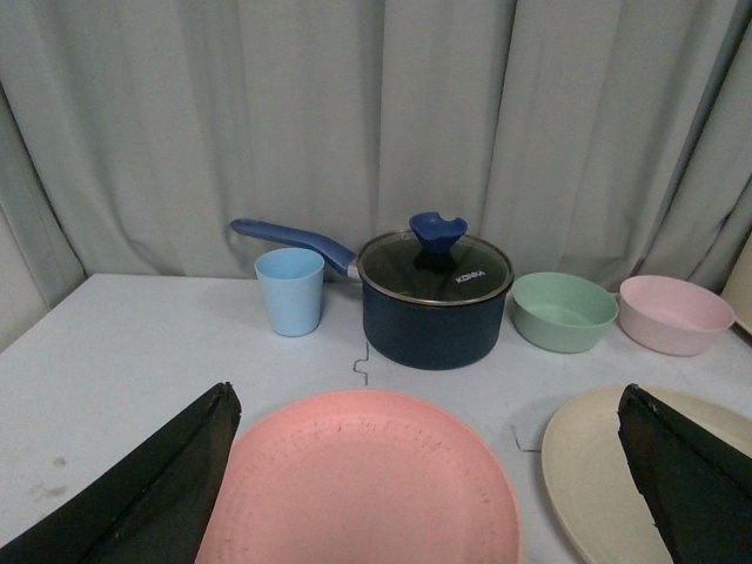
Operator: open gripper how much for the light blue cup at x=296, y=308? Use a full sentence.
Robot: The span of the light blue cup at x=296, y=308 from edge to edge is 65 mm.
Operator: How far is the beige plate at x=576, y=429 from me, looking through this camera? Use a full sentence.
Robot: The beige plate at x=576, y=429 sits 415 mm from the camera.
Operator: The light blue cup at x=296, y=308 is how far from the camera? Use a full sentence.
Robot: The distance from the camera to the light blue cup at x=296, y=308 is 526 mm.
